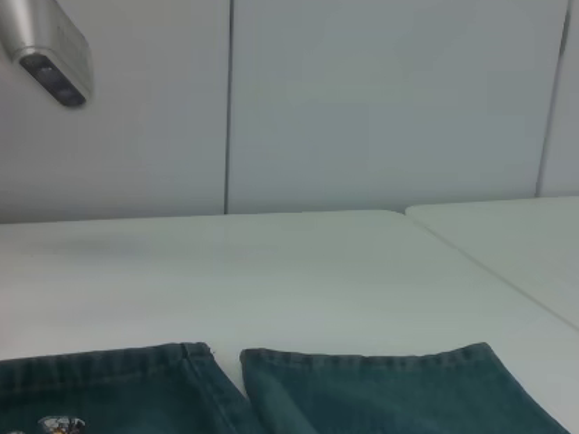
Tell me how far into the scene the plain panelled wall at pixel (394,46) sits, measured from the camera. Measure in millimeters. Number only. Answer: 877
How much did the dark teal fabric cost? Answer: Can't tell from the photo.
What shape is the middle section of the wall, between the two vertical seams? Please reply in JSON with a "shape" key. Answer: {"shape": "rectangular"}
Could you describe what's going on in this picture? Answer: Dark bluish-green fabric with stitched edges lies on a smooth white surface, near the bottom of the view. Behind it is a plain pale grey wall with thin vertical seams. A silvery metallic part with a dark end pokes in at the top left.
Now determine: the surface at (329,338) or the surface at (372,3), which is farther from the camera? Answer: surface at (372,3)
